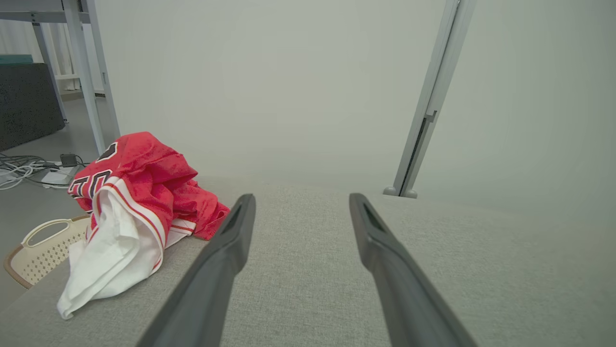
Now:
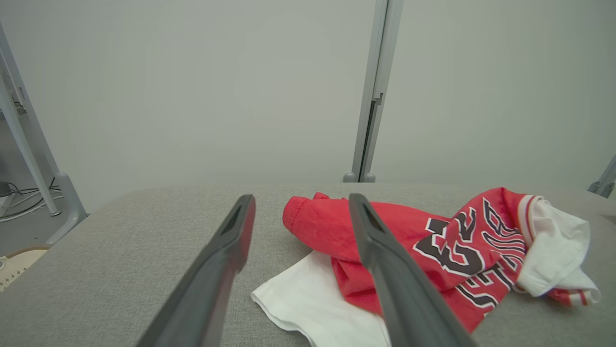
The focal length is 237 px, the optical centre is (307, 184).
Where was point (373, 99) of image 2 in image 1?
[425, 116]
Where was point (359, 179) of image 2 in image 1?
[399, 194]
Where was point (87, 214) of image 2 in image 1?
hidden
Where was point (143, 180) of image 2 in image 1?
[196, 169]
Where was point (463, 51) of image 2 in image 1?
[528, 77]
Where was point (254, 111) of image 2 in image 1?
[306, 116]
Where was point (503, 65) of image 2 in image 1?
[570, 94]
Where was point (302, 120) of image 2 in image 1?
[351, 129]
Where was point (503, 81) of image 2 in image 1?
[568, 111]
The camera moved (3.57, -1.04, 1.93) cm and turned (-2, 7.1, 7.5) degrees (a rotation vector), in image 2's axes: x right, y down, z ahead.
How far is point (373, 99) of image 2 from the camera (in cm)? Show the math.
Same point in image 1: (425, 116)
Lens distortion: small
Without the rotation = (425, 116) rotated by (2, -7.1, -7.5) degrees = (382, 98)
Disparity in x = 382 - 373 = 9 px, too small to triangulate
Depth ≈ 71.6 cm
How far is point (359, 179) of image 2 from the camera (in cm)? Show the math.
Same point in image 1: (399, 194)
Lens distortion: small
Without the rotation = (399, 194) rotated by (2, -7.1, -7.5) degrees = (367, 176)
Disparity in x = 367 - 359 = 8 px, too small to triangulate
Depth ≈ 83.7 cm
